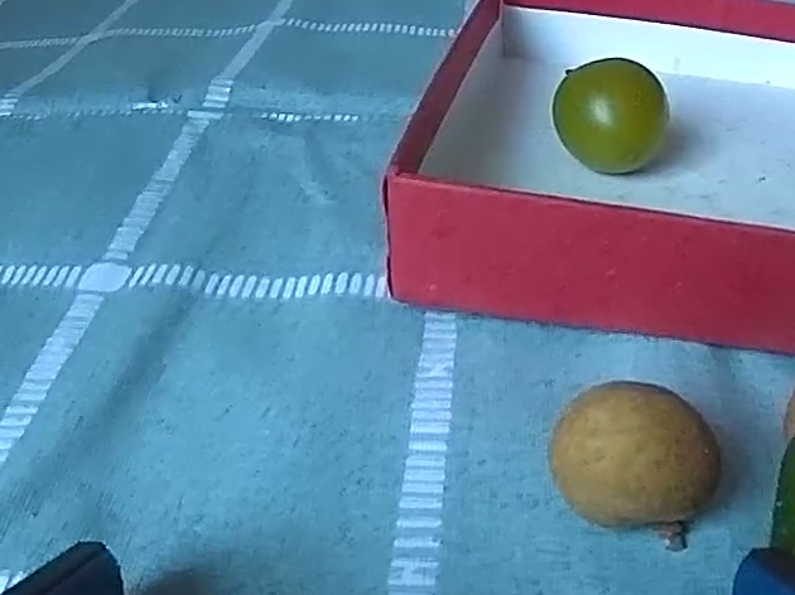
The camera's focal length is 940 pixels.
Question: Would the round green fruit located at [607, 109] make it through a 80 mm-wide passage? Answer yes or no.
Answer: Yes.

Question: Looking at this photo, what's the depth of the teal woven cloth?
Answer: 239 mm.

